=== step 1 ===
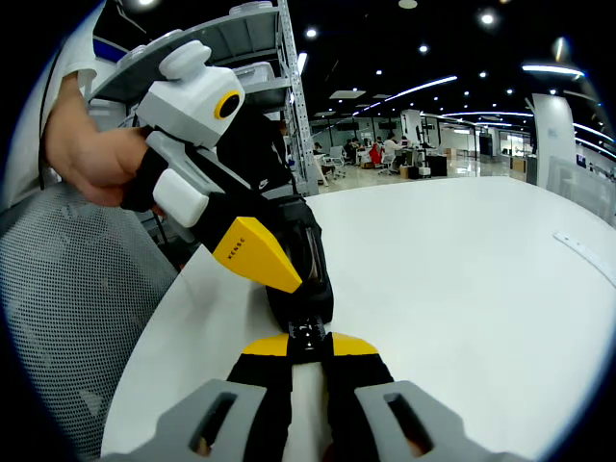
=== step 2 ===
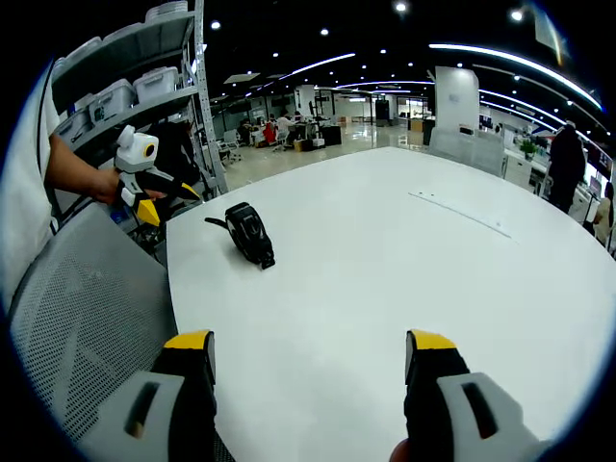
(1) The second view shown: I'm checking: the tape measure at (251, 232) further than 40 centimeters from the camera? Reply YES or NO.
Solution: NO
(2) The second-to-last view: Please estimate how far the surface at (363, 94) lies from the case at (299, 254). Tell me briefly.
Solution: Straight line: 608.7 centimeters.
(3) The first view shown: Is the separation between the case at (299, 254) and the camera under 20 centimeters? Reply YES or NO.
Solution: YES
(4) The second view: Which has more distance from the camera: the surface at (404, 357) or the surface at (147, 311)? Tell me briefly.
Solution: The surface at (147, 311).
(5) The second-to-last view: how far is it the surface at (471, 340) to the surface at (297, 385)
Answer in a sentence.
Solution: It comes to 11.6 centimeters.
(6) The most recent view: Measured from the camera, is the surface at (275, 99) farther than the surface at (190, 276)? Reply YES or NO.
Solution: YES
